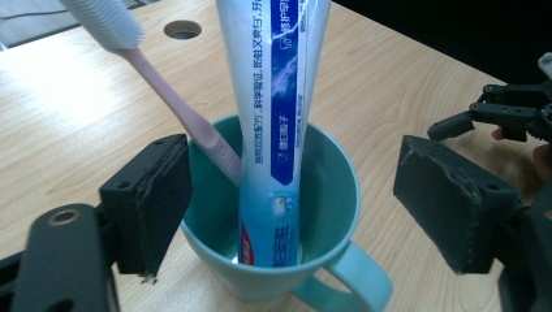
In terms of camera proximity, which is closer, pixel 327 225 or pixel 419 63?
pixel 327 225

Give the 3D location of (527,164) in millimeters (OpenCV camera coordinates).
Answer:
(267, 9, 298)

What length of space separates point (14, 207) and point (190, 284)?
0.15 meters

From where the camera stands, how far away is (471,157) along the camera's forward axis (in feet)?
0.97

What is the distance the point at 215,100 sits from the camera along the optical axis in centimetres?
30.3

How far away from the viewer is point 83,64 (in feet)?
1.03

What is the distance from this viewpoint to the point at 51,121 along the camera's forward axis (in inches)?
10.32

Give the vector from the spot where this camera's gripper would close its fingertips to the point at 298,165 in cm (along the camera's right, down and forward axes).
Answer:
(0.0, 0.2, 1.7)

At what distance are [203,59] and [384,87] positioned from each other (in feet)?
0.74

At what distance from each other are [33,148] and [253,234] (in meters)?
0.23

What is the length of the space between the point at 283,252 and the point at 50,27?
1740mm

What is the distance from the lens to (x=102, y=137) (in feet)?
0.85

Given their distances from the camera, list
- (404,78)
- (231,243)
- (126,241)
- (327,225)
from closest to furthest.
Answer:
(126,241)
(327,225)
(231,243)
(404,78)

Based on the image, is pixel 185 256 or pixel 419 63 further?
pixel 419 63

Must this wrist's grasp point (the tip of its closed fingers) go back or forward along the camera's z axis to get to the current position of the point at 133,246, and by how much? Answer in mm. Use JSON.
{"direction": "back", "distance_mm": 41}

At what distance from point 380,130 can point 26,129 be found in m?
0.34

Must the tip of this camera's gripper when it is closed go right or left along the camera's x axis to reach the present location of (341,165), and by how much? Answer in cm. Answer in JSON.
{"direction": "right", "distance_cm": 2.4}

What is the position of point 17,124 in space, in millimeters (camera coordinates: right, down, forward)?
(-236, -29, 256)

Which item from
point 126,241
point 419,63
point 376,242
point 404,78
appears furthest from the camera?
point 419,63

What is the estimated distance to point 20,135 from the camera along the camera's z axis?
0.815 ft

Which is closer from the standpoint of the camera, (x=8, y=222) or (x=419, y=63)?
(x=8, y=222)

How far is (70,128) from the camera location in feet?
0.85

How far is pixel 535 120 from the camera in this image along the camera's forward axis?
0.761ft

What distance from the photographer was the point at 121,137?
260 millimetres

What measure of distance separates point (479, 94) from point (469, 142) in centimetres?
10.1

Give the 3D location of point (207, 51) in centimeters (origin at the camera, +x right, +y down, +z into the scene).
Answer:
(-8.6, -13.2, 35.5)

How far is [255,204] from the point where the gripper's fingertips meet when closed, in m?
0.04
